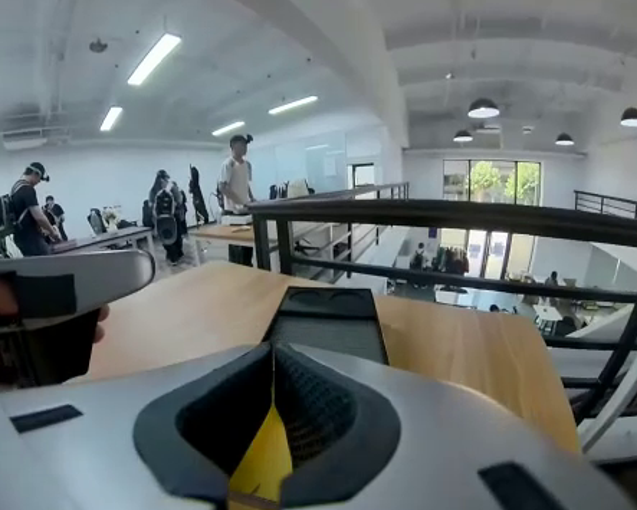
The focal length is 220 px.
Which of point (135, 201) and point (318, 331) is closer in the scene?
point (318, 331)

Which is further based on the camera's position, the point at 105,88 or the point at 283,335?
the point at 105,88

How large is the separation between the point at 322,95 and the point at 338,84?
49.9 cm

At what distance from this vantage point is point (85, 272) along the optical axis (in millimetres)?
72

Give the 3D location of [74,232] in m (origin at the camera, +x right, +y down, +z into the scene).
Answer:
(-5.623, -0.436, 3.098)

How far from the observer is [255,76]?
149.22 inches

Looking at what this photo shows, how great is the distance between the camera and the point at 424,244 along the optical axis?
271.89 inches

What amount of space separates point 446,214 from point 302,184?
2.743 meters

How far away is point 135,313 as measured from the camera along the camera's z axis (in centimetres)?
49.7

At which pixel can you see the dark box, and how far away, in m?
(327, 322), 0.434 m

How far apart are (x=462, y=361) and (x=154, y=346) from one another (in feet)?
2.134

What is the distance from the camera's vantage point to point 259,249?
38.46 inches

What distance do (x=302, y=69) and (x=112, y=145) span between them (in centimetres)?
502.3

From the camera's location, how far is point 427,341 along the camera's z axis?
1.443ft

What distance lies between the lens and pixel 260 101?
4786 mm

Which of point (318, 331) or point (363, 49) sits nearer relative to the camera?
point (318, 331)

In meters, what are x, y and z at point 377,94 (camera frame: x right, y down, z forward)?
(0.879, -2.134, 2.511)

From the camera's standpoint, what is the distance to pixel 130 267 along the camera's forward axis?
94 millimetres
